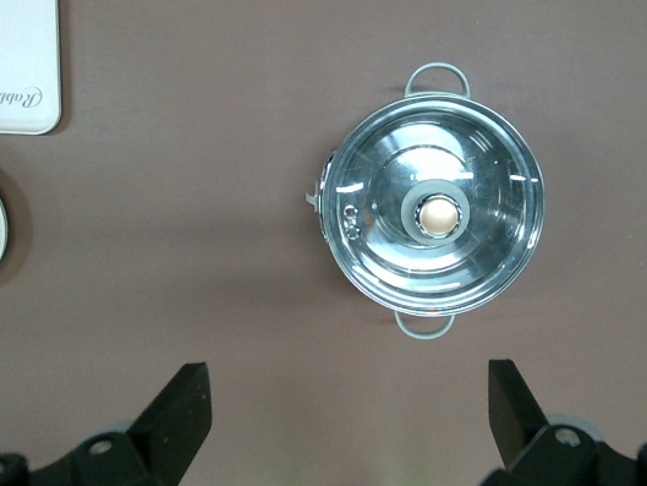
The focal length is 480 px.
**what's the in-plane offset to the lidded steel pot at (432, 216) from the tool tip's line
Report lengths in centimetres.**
right 6.5, up 0.5

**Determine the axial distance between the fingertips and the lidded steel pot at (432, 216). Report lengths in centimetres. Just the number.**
30.9

